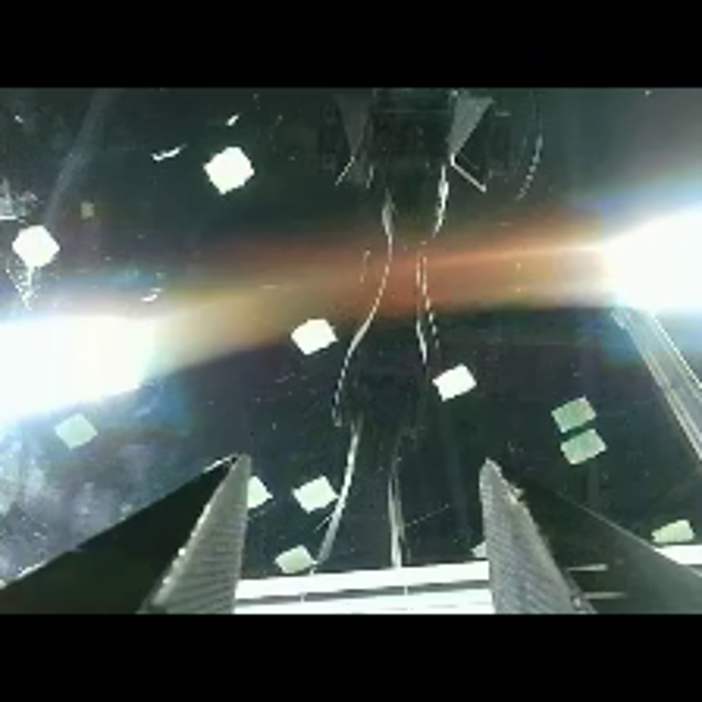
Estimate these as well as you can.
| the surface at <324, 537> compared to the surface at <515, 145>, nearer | surface at <515, 145> |
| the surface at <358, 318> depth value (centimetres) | 31.5 |
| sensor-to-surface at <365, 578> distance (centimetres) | 38.8 |
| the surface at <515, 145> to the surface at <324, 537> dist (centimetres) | 20.8 |
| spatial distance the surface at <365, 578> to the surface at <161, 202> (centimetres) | 21.5 |
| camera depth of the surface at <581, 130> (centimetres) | 27.0 |
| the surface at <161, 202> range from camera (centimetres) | 29.5 |
